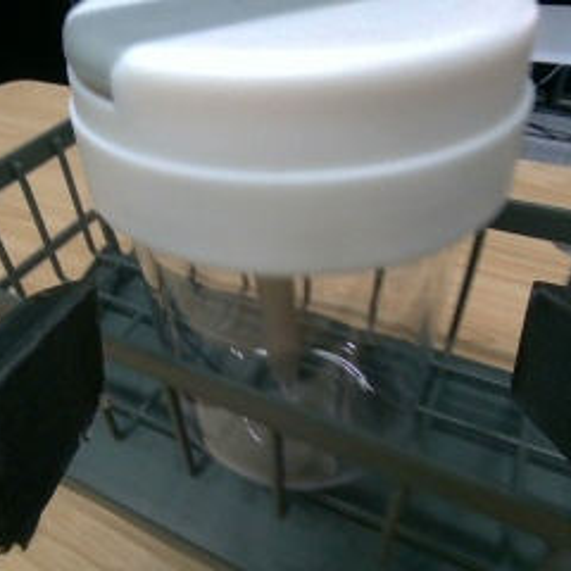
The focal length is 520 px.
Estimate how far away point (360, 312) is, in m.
0.096
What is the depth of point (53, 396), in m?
0.075
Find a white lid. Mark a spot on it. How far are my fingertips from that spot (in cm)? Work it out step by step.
Where the fingertips would meet: pixel (297, 315), depth ≈ 11.2 cm
White lid: pixel (296, 127), depth ≈ 6.5 cm
Forward = object depth − fingertip depth = 6.5 − 11.2 = -4.7 cm
Right of the fingertips ≈ -0.4 cm
Down from the fingertips ≈ -2.6 cm
Straight-line distance = √(forward² + right² + down²) = √((-4.7)² + (-0.4)² + (-2.6)²) = 5.4 cm
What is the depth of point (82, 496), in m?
0.192
